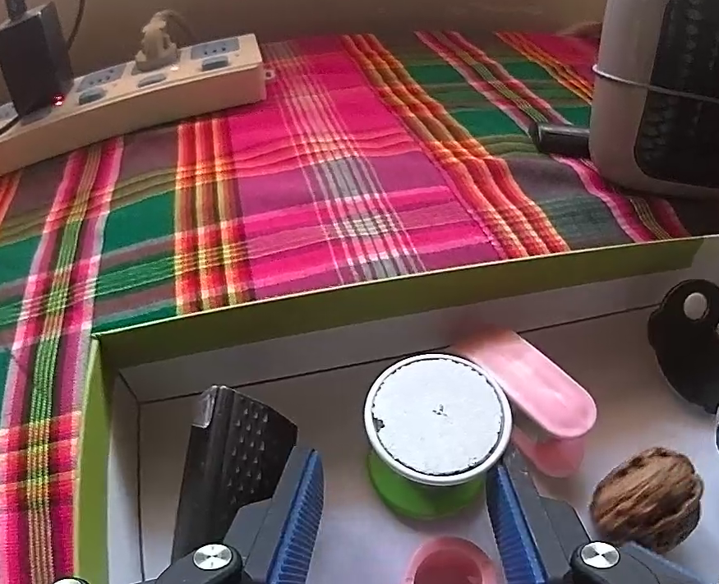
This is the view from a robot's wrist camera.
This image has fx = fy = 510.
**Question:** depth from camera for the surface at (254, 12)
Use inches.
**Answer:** Looks like 15.9 in.

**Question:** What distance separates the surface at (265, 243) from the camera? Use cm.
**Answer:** Its depth is about 20.3 cm.

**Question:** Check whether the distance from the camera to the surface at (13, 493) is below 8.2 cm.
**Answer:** No.

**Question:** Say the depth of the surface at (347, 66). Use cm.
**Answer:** The depth is 34.3 cm.

